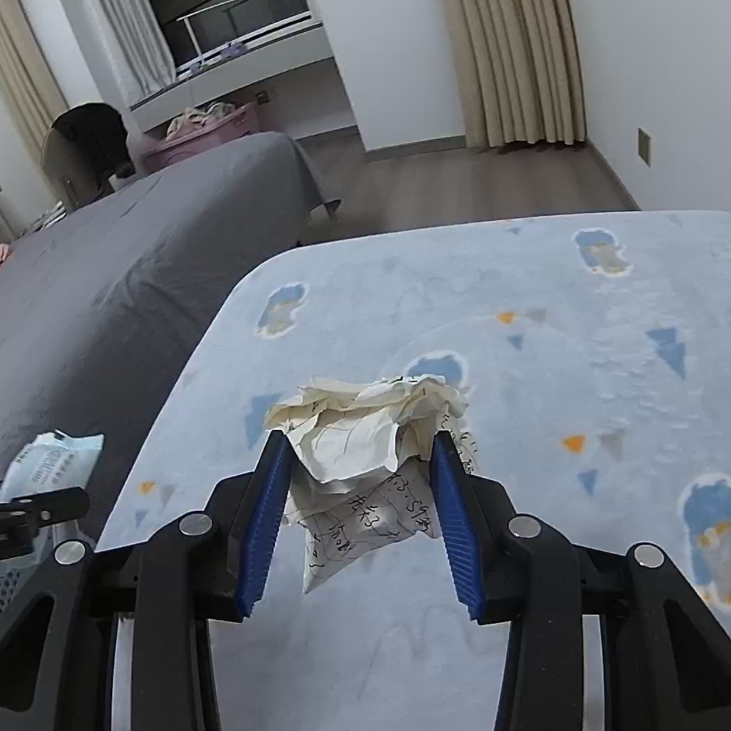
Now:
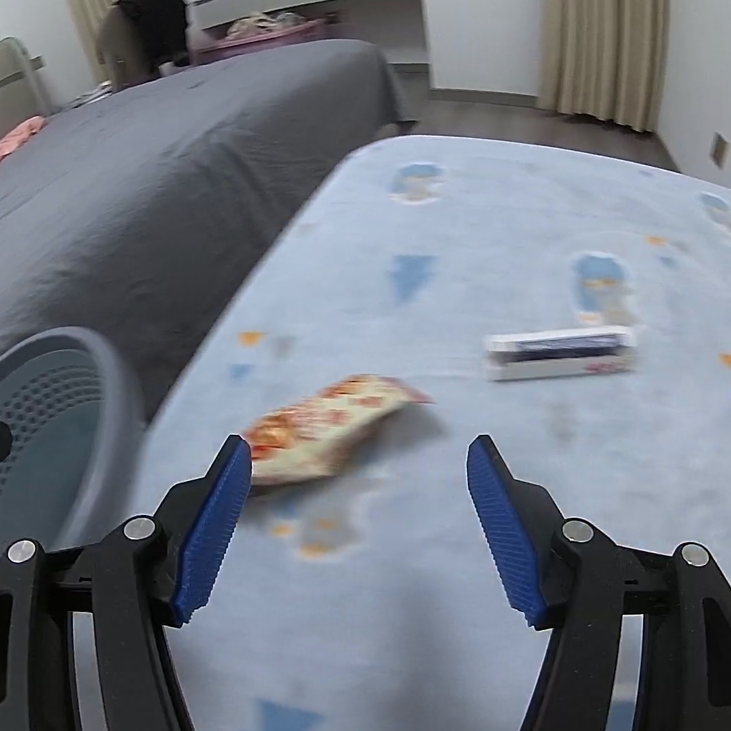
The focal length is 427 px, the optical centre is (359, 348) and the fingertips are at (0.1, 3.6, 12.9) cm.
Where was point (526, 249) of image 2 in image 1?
[364, 368]
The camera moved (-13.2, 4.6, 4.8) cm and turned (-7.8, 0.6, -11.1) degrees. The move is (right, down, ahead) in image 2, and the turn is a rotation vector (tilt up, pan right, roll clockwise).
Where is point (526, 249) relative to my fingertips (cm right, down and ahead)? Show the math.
In image 1: (364, 368)
Lens distortion: too large to triangulate
Estimated depth: about 31.2 cm
Right of the camera: about 13.2 cm
Down from the camera: about -7.8 cm
From the fingertips = (right, down, depth) - fingertips = (13.2, -7.8, 31.2) - (0.1, 3.6, 12.9) = (13.1, -11.4, 18.3) cm
Between the fingers? no
